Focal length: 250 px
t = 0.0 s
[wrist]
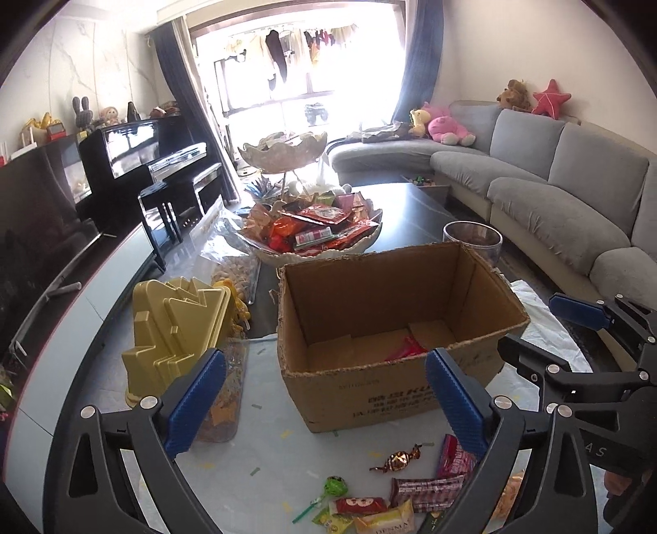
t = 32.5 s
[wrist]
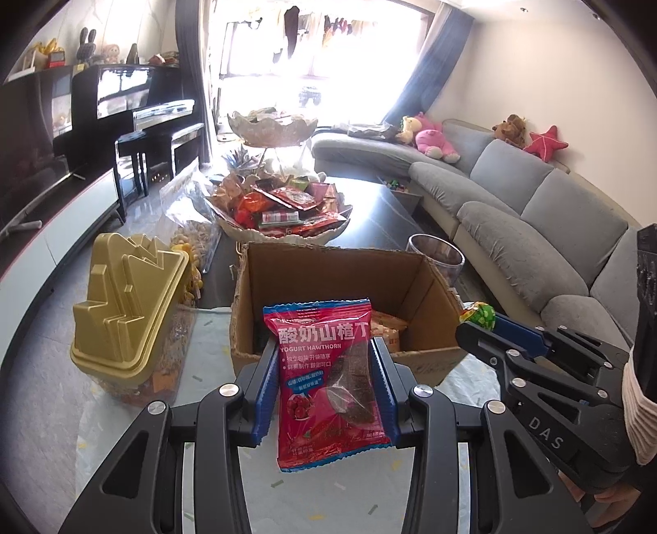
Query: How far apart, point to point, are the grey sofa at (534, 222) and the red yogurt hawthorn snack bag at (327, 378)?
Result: I'd say 169.7cm.
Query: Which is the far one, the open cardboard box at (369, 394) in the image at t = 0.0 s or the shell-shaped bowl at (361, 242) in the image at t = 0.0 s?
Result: The shell-shaped bowl is more distant.
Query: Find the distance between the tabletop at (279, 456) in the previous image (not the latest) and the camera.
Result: That's 24.5cm.
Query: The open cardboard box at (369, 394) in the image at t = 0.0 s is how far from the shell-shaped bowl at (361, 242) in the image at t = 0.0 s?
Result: The distance is about 25.7cm.
